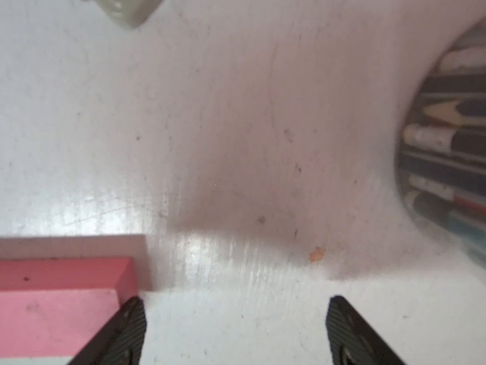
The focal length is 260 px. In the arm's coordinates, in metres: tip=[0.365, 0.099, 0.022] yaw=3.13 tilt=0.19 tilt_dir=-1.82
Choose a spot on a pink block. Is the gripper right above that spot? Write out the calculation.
Pink block: pixel (29, 309)
Spot straight below the gripper: (241, 287)
Gap right in the picture ≈ -0.071 m
Gap up in the picture ≈ 0.006 m (measured parallel to the ground, though from here the point appears below the landing spot)
Picture right, in the arm's axes = (cos(yaw), sin(yaw)) = (cos(3.13), sin(3.13)) = (-1.000, 0.012)
Picture up, in the arm's axes = (-sin(yaw), cos(yaw)) = (-0.012, -1.000)
Move = gap right × picture right + gap up × picture up = -0.071 × (-1.000, 0.012) + 0.006 × (-0.012, -1.000) = (0.071, -0.007) m
New position = tip + move = (0.365, 0.099) + (0.071, -0.007) = (0.436, 0.092) m
Distance to move = √(0.071² + (-0.007)²) = 0.071 m
Lined up (within 0.02 m)? 0.071 ≥ 0.02, so no
